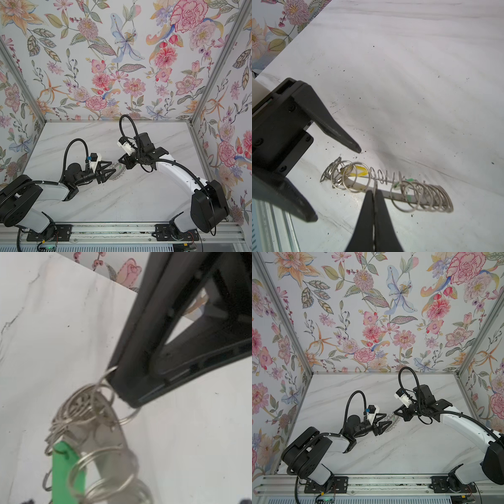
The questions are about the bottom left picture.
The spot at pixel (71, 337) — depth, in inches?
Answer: Maybe 18.3in.
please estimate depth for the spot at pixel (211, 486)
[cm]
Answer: 33.9cm from the camera.
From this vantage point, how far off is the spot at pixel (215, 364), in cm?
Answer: Approximately 12.8cm.
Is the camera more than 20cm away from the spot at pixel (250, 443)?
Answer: yes
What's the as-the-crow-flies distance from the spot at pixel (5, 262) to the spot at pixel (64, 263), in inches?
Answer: 4.8in
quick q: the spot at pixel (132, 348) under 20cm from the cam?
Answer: yes
